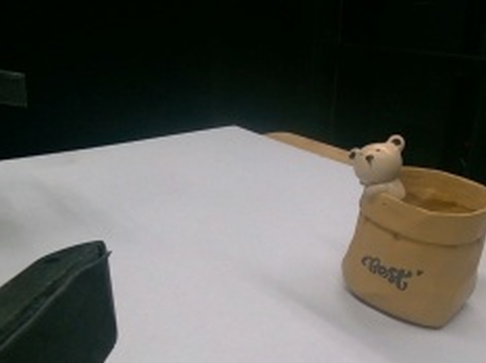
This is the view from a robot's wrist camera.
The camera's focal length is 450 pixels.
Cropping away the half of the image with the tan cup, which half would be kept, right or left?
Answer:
left
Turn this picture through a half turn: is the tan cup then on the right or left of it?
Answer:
left
